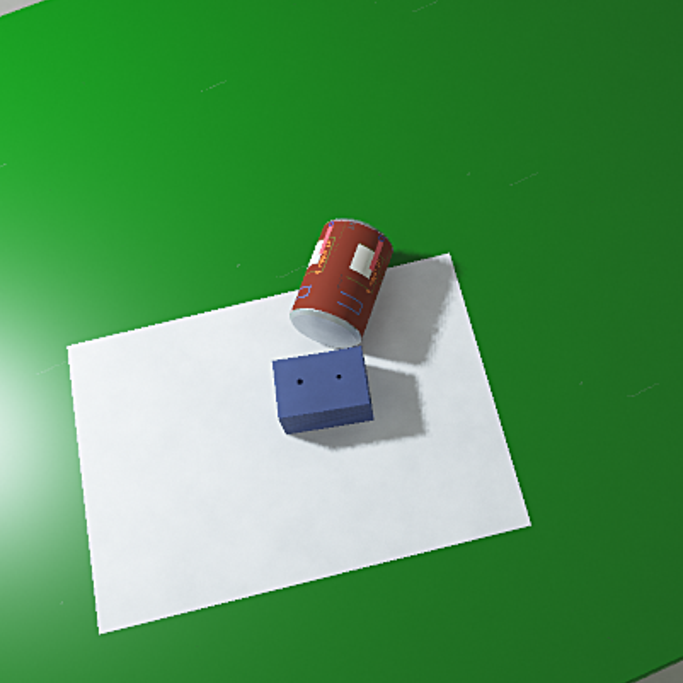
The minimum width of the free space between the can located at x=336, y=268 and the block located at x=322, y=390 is 1.0 cm.
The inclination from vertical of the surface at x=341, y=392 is 90 deg.
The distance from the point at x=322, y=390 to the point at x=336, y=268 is 11.8 cm.
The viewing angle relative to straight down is 25 deg.
